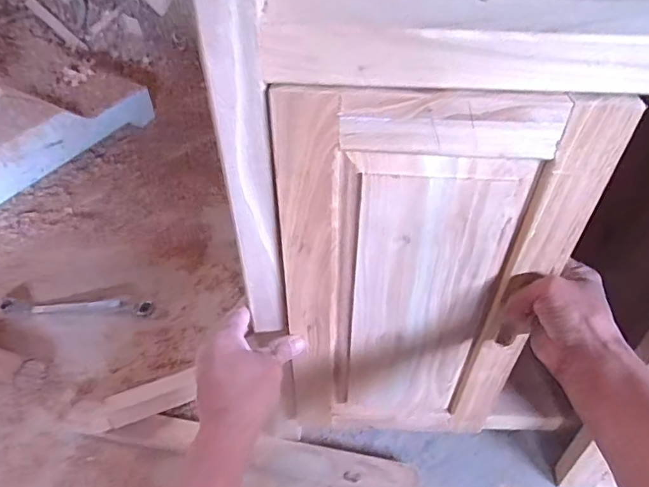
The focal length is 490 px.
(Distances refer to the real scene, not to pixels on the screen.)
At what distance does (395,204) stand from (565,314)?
16.3 centimetres

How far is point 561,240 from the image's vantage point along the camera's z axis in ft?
1.285

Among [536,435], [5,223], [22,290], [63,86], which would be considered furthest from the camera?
[63,86]

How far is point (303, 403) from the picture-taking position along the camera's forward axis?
60.4cm

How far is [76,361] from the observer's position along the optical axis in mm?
841

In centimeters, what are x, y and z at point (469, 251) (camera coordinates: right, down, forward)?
(12.1, 0.6, 40.7)

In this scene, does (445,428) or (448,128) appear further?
(445,428)

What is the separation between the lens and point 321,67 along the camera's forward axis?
307mm

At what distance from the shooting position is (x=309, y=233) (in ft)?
1.325

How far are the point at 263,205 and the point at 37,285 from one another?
2.412 ft

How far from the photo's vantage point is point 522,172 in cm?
35.6

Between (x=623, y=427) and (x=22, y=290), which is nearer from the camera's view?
(x=623, y=427)

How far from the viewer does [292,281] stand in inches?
17.57

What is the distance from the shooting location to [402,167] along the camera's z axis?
357mm

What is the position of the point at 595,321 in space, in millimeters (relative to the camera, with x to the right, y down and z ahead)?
(214, 61, 379)

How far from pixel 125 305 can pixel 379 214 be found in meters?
0.662

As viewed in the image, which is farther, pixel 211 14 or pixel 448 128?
pixel 448 128

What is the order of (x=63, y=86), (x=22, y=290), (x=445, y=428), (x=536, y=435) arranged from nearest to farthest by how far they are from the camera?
(x=445, y=428) < (x=536, y=435) < (x=22, y=290) < (x=63, y=86)

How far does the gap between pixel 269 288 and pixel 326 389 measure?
0.187 m

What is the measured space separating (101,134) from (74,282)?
0.396 meters

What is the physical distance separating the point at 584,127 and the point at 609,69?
37 millimetres

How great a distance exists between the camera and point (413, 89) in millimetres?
313

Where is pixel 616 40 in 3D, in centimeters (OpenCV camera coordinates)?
(17.8, -12.3, 29.2)
